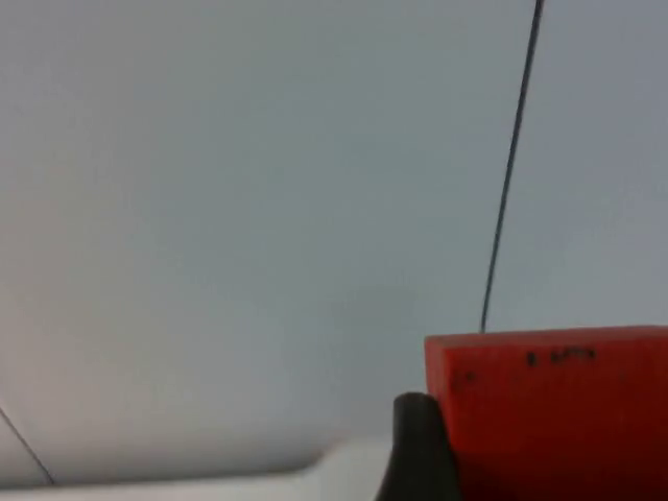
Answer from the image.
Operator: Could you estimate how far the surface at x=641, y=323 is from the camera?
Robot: 48.9cm.
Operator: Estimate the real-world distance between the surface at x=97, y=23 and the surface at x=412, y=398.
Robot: 27.3cm.
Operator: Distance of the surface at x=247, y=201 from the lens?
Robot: 39.3cm.
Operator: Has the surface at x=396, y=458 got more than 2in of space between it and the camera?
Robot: Yes.
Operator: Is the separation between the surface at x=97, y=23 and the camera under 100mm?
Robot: No.
